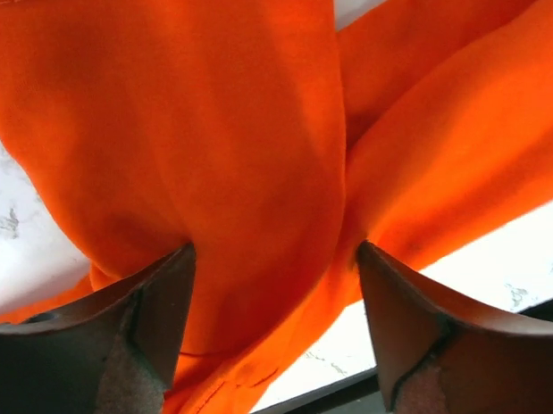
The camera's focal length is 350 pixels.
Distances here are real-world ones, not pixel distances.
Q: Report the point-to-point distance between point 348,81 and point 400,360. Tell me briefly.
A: About 95 millimeters apart.
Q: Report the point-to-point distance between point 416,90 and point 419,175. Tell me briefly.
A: About 31 millimeters apart.
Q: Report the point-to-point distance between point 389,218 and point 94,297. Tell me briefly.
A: About 110 millimeters apart.
